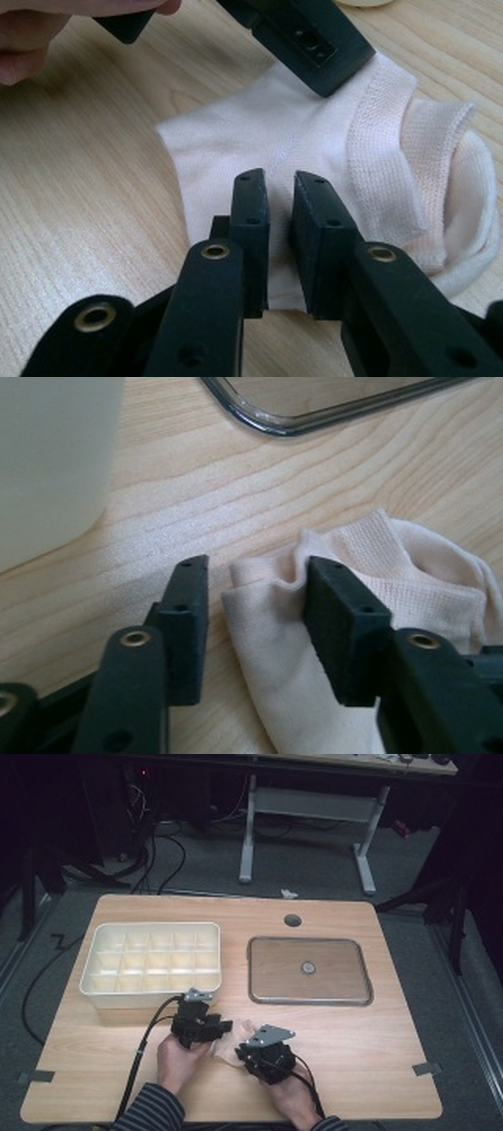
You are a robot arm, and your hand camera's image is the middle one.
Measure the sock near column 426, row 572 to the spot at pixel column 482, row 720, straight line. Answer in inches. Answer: roughly 3.8 inches
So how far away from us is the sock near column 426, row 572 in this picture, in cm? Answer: roughly 13.8 centimeters
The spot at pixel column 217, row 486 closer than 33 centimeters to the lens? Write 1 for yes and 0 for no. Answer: 1
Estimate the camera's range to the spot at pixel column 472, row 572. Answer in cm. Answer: roughly 13.8 centimeters
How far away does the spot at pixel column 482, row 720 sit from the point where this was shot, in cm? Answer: roughly 5.2 centimeters
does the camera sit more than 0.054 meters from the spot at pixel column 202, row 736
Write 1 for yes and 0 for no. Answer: 1
